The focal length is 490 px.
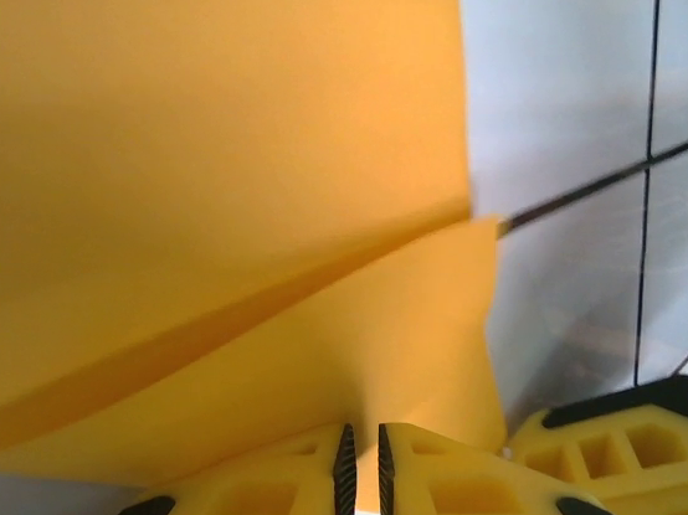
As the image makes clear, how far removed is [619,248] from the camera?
0.511 ft

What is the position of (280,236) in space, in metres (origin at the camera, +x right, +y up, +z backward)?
(-0.010, 0.003, -0.079)

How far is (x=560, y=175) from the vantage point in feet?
0.417

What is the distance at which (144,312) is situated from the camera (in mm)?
68

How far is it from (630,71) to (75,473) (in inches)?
6.44

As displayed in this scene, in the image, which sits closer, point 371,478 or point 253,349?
point 253,349

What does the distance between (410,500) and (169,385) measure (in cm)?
3.7

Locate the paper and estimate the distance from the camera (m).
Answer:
(210, 152), 0.070 m

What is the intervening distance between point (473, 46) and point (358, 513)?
99mm

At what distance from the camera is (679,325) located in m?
0.205

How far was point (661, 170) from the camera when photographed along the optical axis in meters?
0.166

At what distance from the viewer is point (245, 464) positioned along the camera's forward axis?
72mm

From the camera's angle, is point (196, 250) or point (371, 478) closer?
point (196, 250)

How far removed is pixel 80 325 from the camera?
2.49 inches

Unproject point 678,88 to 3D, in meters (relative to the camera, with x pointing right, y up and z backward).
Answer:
(0.114, 0.057, -0.163)

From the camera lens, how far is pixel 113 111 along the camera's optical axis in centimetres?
6.2

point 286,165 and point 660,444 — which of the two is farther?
point 660,444

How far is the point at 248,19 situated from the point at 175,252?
0.035 metres
